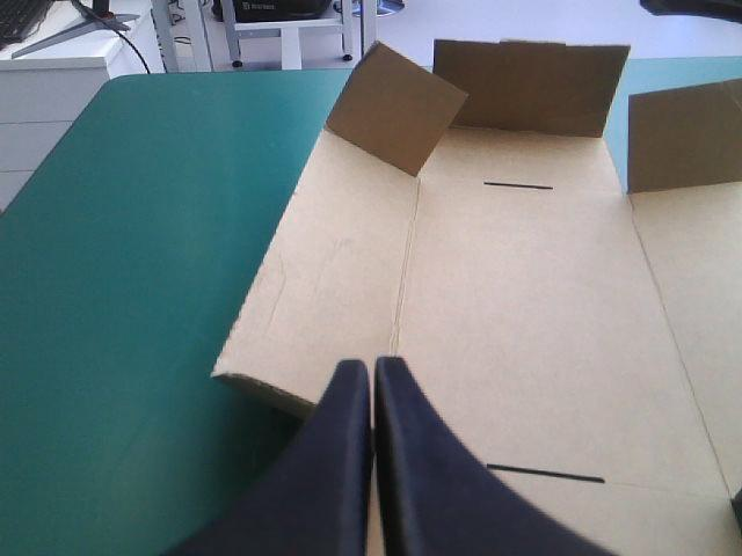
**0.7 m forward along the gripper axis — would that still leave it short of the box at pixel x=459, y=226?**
no

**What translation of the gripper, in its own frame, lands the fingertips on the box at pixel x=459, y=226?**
right 0.077 m, down 0.074 m and forward 0.337 m

